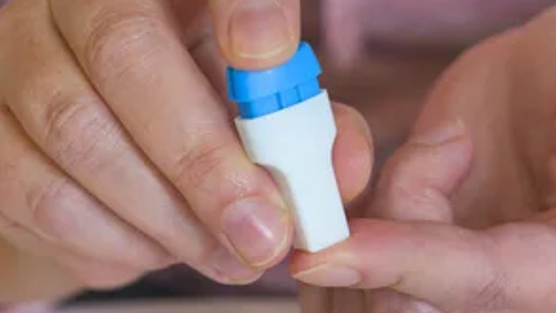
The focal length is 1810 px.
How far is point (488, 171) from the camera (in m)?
0.47
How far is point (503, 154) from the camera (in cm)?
46.7
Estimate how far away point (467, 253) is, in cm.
39.9
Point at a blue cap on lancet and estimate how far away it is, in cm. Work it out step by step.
Position in the image: (276, 84)
Endpoints: (232, 101), (321, 69)
Span in the image = √((321 − 232)² + (101 − 69)²) = 95 px
Real span ≈ 1.9 cm
Depth = focal length × real span / span in the image = 1810 × 1.9 / 95 = 36.2 cm
